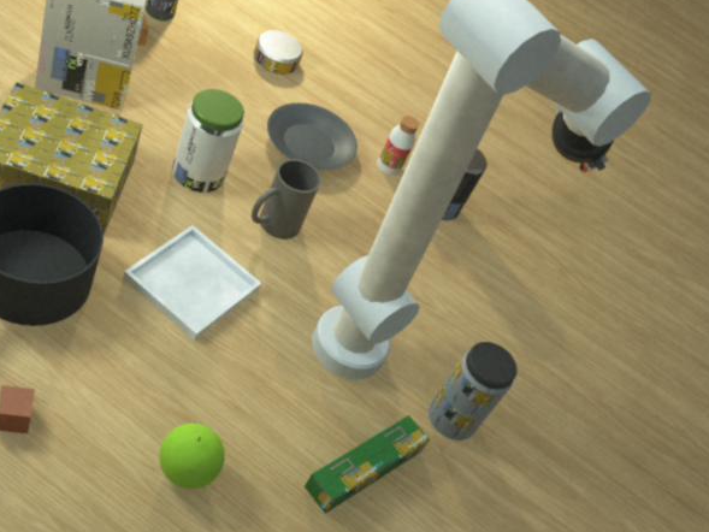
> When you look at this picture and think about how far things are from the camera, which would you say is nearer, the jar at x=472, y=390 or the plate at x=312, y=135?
The jar.
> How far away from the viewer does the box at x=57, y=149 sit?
About 1.46 metres.
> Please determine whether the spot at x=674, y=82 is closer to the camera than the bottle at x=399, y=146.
No.
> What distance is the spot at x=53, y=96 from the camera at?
About 1.52 metres.
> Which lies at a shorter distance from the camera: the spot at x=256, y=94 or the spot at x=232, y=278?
The spot at x=232, y=278.
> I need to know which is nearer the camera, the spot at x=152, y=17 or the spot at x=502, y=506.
The spot at x=502, y=506.
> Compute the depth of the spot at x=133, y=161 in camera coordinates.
About 1.59 metres.
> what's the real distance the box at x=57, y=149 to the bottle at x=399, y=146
About 0.56 metres.
